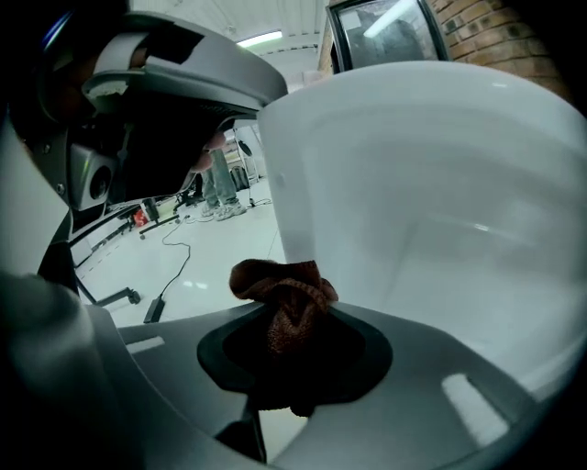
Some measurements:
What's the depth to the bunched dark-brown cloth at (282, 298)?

7 centimetres, roughly.

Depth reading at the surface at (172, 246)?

Looks like 82 centimetres.

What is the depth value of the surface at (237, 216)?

Estimated at 116 centimetres.

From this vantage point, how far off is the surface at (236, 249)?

It's about 69 centimetres away.

